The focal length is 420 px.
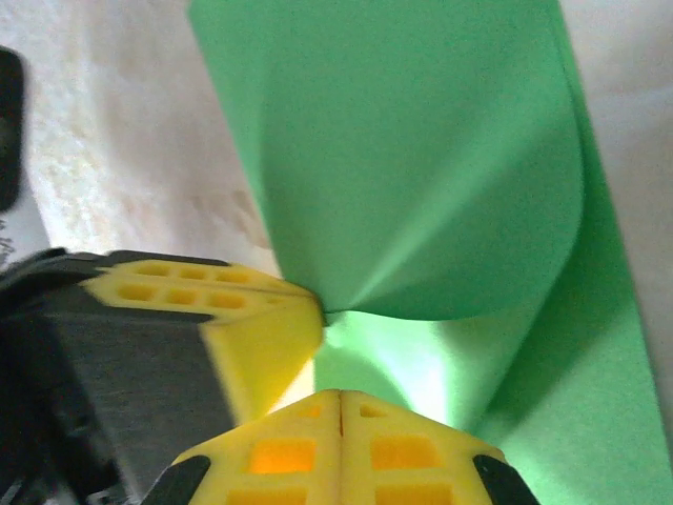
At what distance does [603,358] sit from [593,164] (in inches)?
1.35

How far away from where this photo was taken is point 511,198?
7.7 centimetres

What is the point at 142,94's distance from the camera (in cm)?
18.4

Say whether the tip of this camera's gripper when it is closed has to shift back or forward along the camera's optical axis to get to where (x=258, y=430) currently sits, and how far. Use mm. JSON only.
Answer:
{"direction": "back", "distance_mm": 21}

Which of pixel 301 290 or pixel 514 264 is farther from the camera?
pixel 301 290

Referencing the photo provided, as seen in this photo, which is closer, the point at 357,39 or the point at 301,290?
the point at 357,39

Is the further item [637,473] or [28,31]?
[28,31]

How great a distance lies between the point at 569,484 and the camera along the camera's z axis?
0.085 meters

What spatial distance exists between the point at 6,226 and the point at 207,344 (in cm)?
60.5

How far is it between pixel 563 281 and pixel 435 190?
0.030 metres

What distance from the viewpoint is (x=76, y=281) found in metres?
0.117

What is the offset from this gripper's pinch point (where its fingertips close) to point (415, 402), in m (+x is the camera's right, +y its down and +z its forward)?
(0.021, 0.004, 0.019)

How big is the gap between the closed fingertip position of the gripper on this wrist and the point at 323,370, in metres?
0.049

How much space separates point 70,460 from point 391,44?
132 millimetres

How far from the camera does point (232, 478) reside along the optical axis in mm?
58

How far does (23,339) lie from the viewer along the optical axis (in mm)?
98

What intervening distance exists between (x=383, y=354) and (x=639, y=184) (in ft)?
0.243

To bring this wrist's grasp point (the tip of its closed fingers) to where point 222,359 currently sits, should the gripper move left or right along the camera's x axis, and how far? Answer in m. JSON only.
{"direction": "left", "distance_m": 0.029}

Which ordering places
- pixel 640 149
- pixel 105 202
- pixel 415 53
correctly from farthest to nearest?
pixel 105 202, pixel 415 53, pixel 640 149

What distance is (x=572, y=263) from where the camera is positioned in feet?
0.237

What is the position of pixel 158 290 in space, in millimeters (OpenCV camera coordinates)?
(-49, 9, 114)

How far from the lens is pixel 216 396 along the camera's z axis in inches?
4.12

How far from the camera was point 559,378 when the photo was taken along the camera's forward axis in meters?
0.080

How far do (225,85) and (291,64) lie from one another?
0.117 ft

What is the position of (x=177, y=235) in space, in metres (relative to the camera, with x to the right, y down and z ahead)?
(-0.078, -0.011, 0.202)

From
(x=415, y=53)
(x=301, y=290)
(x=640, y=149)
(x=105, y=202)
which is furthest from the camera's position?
(x=105, y=202)

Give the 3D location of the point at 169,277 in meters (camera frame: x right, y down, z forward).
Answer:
(-0.050, 0.006, 0.124)
